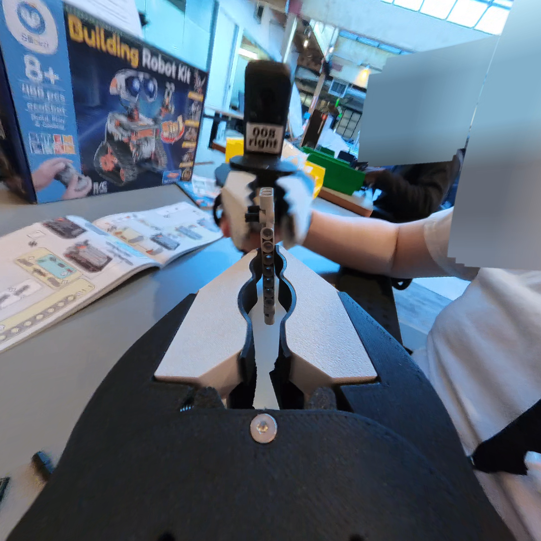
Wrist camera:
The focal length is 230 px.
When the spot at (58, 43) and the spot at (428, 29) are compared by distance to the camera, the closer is the spot at (58, 43).
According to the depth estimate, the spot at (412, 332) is 518 mm from the camera.
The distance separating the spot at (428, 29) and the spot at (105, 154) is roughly 7001 mm.
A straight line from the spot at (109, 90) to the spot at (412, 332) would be 704 mm long.
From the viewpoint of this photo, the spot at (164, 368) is 67 mm away.
